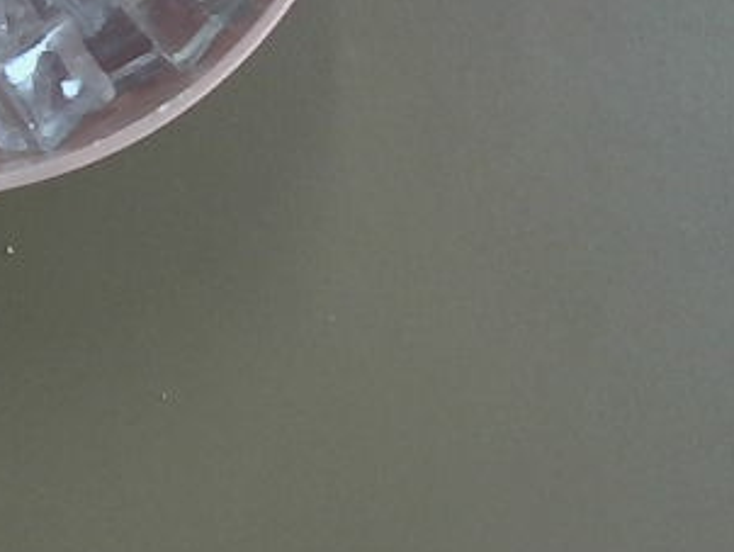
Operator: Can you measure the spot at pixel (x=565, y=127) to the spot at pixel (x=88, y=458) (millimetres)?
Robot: 175
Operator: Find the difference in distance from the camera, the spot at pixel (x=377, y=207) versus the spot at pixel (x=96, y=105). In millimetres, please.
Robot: 91
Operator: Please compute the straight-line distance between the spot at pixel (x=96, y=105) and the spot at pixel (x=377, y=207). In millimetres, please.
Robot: 113
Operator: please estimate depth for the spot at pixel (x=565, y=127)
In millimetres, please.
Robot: 349
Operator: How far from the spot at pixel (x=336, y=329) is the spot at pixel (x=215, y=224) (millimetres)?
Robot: 49
